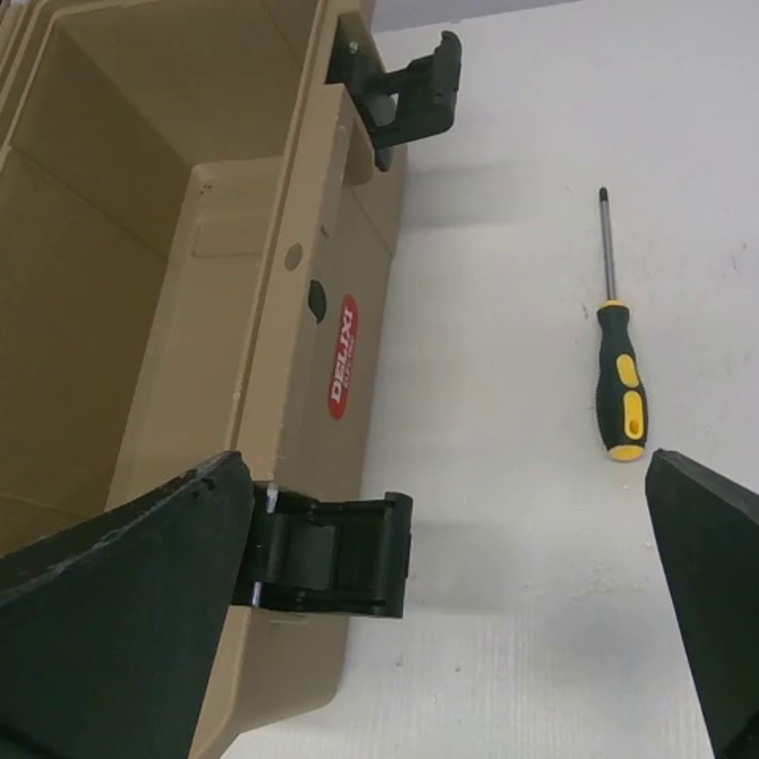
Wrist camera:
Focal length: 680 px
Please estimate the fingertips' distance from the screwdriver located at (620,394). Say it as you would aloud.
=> twenty-seven centimetres
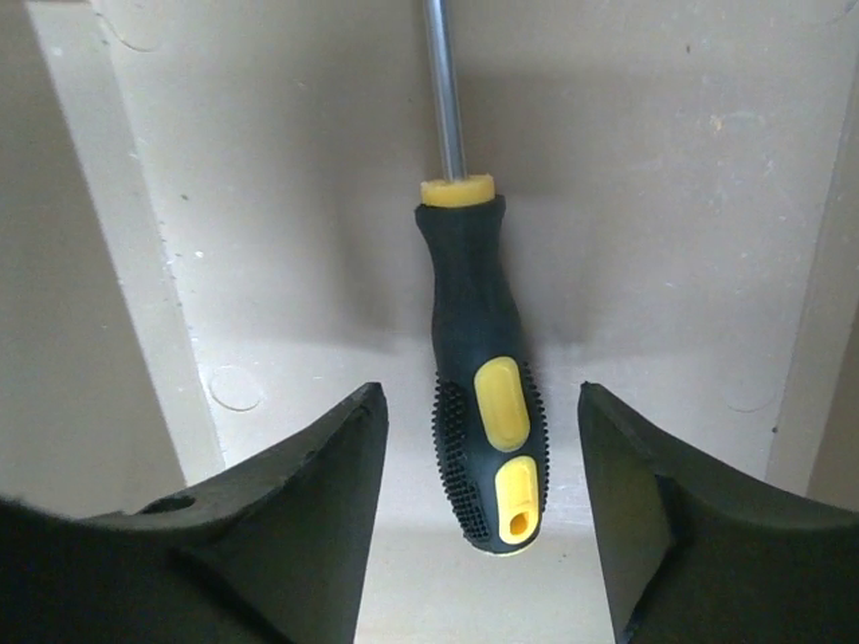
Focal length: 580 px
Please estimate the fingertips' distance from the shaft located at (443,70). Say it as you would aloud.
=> eight centimetres
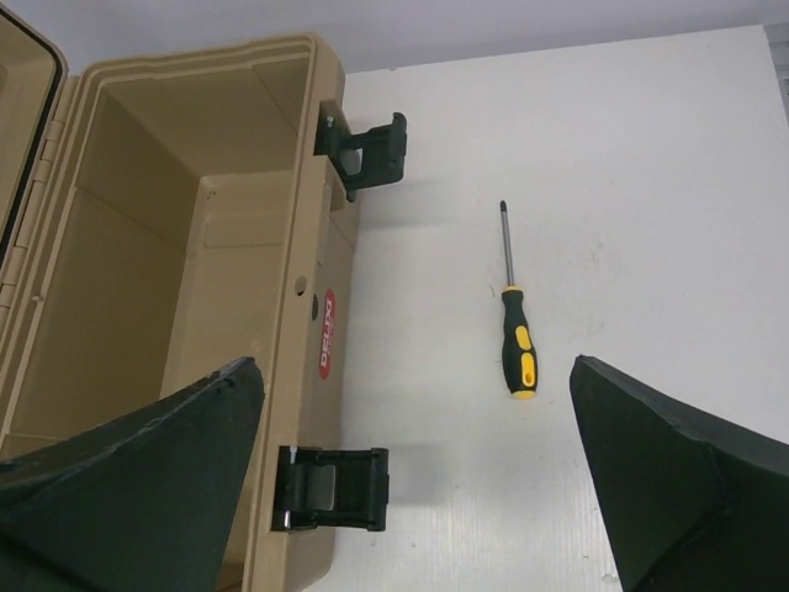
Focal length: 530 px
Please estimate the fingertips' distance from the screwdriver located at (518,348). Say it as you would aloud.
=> thirty-two centimetres
